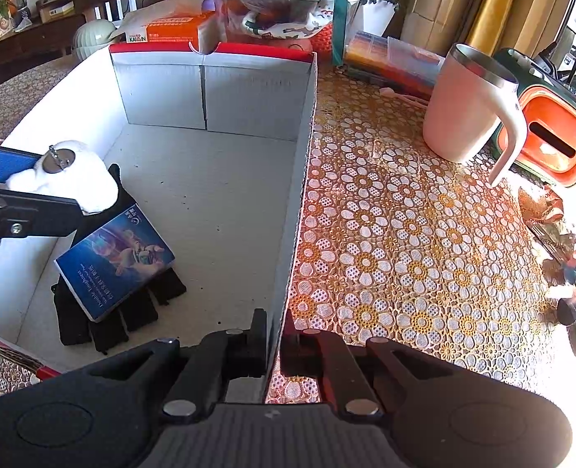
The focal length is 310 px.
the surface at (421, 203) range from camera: 290 millimeters
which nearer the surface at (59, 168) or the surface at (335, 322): the surface at (59, 168)
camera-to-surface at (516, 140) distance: 250 millimeters
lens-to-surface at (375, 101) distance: 390 millimeters
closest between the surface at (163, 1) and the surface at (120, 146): the surface at (120, 146)
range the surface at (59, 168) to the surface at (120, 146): 203 millimeters
